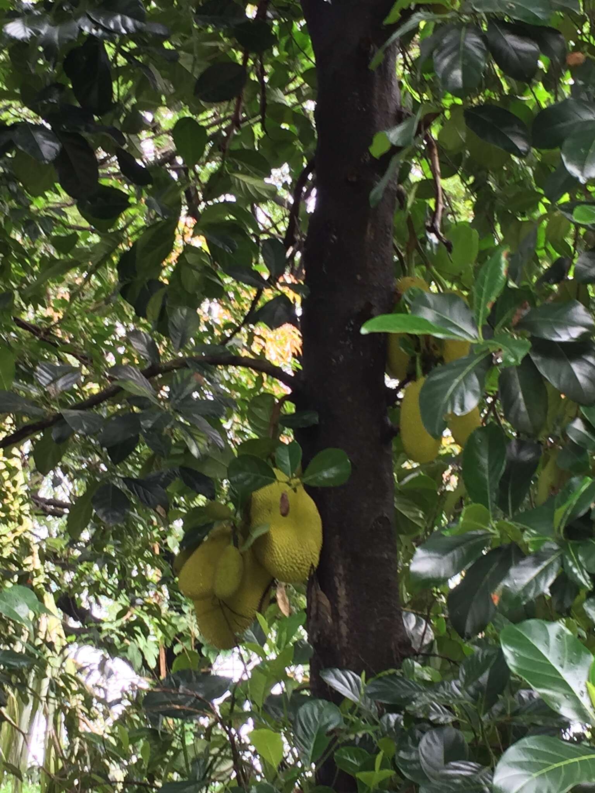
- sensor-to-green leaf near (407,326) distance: 1.86 meters
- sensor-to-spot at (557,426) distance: 2.43 meters
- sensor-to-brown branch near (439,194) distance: 2.90 meters
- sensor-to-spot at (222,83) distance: 3.01 meters
